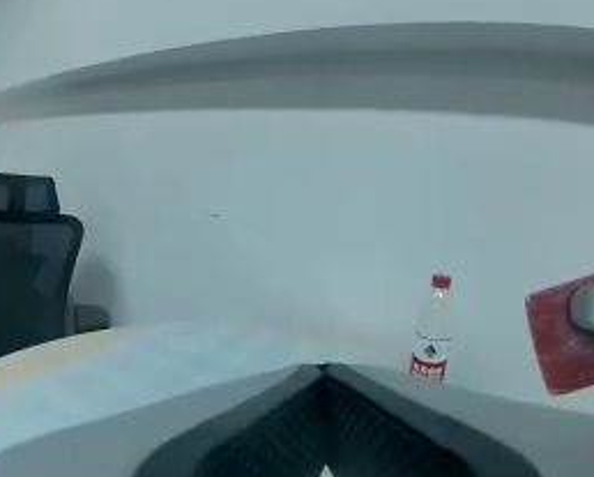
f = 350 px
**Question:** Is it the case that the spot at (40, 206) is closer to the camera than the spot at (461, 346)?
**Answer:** No.

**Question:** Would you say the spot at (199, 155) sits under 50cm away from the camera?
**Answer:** No.

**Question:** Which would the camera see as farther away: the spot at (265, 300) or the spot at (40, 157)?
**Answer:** The spot at (40, 157).

